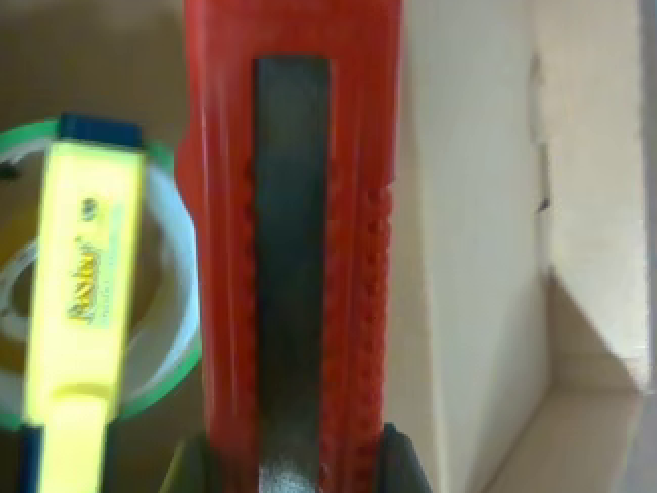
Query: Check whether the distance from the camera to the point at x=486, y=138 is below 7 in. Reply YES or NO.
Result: NO
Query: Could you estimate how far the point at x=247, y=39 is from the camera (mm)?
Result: 71 mm
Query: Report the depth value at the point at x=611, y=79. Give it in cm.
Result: 27.1 cm
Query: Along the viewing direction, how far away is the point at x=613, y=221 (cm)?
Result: 28.0 cm
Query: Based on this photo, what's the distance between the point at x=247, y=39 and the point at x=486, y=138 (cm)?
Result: 19.0 cm
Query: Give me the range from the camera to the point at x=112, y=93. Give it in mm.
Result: 233 mm
